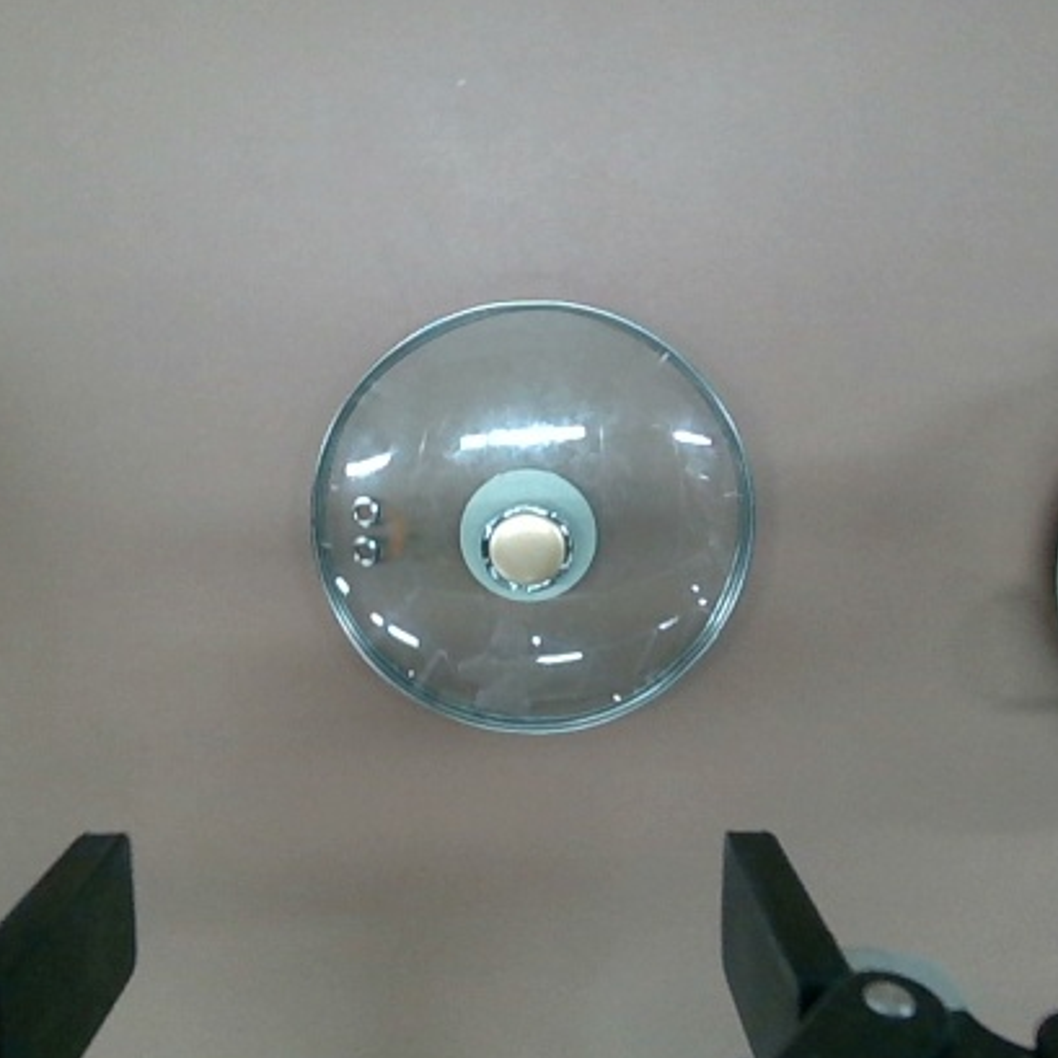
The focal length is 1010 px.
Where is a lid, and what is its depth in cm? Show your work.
Position in the image: (534, 477)
Edge pixels: (314, 517), (751, 517)
Size in pixels = 751 − 314 = 437 px
True size ≈ 23.7 cm
Depth = focal length × true size / size in pixels = 1010 × 23.7 / 437 = 54.8 cm
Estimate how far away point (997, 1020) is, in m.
0.590
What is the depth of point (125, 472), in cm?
54.8
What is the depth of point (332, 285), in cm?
52.8
